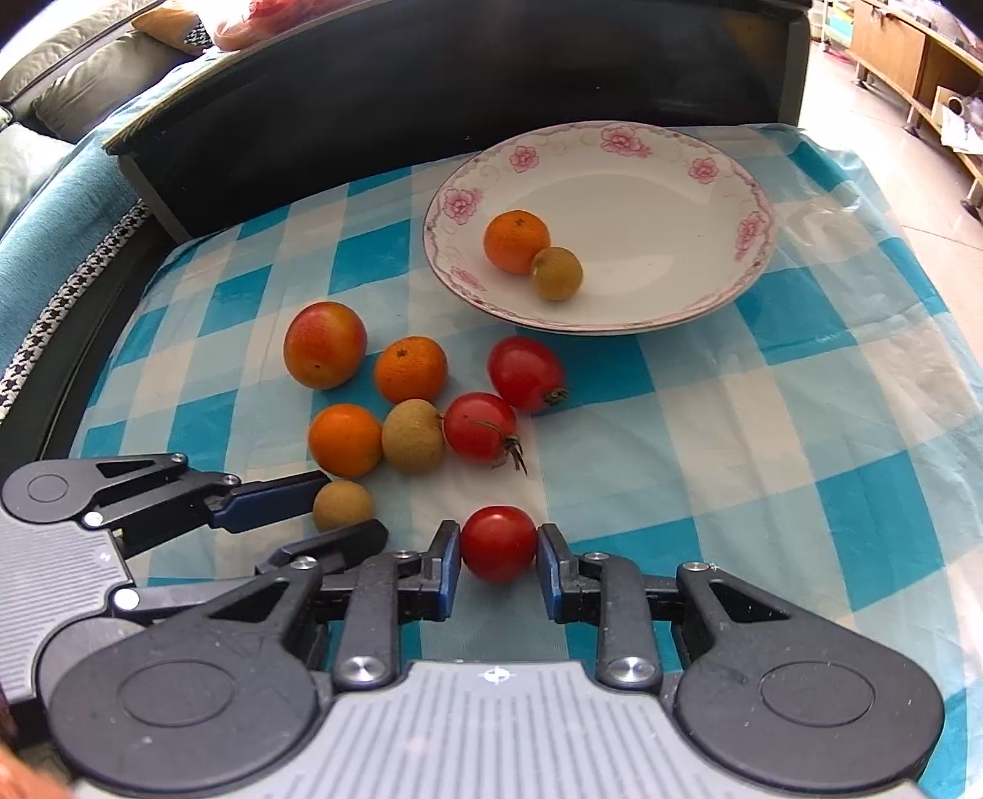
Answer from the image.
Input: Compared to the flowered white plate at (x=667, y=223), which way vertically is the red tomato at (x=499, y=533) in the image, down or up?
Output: Down
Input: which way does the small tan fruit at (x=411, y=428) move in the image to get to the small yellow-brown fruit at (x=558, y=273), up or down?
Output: Up
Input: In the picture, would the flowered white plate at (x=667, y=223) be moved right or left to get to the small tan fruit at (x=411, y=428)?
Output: Left
